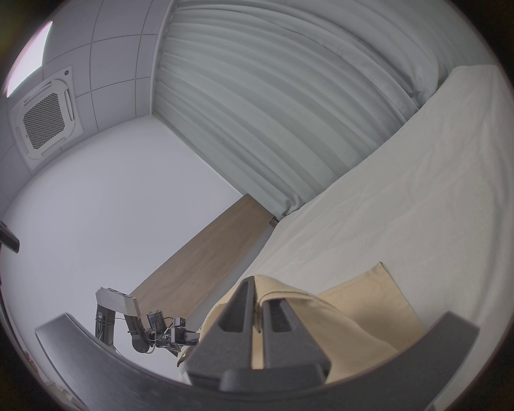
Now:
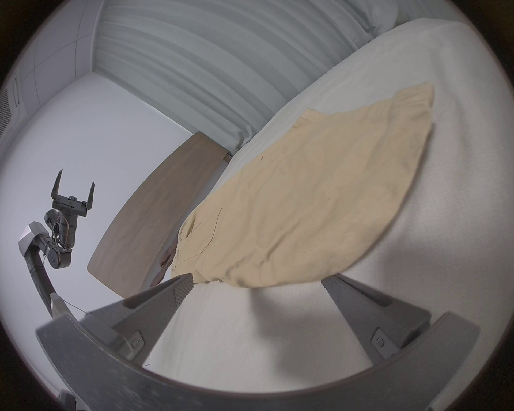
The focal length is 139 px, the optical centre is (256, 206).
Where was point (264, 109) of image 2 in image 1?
[313, 182]
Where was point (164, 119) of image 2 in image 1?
[216, 177]
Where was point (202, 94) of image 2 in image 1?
[254, 162]
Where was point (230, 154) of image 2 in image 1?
[276, 219]
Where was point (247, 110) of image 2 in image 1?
[296, 182]
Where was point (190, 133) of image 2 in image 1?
[239, 194]
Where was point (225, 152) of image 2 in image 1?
[270, 216]
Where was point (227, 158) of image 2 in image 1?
[273, 223]
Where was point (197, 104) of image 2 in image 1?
[249, 170]
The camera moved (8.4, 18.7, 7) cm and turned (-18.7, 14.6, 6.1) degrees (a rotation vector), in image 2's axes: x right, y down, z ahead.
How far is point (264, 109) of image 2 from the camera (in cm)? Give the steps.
In image 1: (313, 182)
Lens distortion: too large to triangulate
Estimated depth ≈ 95.6 cm
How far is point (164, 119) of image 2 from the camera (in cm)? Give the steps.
In image 1: (216, 177)
Lens distortion: too large to triangulate
Estimated depth ≈ 112.3 cm
